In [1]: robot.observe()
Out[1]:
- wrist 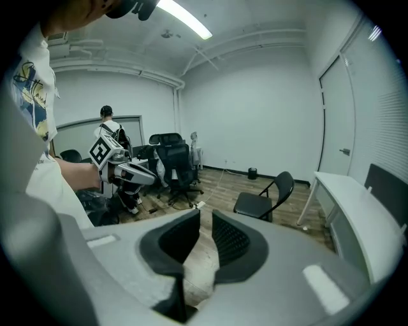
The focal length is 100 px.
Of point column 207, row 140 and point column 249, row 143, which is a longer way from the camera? The farther one is point column 207, row 140.
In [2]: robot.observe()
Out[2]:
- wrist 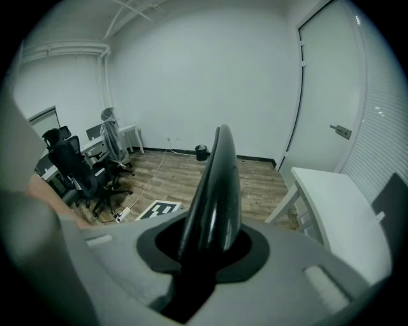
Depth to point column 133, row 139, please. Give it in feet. Approximately 7.3 feet.
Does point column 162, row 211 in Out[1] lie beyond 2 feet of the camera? yes
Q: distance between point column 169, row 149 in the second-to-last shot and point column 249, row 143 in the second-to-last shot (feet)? They're about 6.3 feet apart.
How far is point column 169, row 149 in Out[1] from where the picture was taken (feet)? Point column 169, row 149 in Out[1] sits about 4.1 feet away.
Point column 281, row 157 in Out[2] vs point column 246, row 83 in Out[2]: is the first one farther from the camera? yes
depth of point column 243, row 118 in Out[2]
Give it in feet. Estimated at 4.6 feet.
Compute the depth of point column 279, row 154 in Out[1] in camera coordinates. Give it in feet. Point column 279, row 154 in Out[1] sits about 6.2 feet away.
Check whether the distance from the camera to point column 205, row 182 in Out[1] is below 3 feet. no
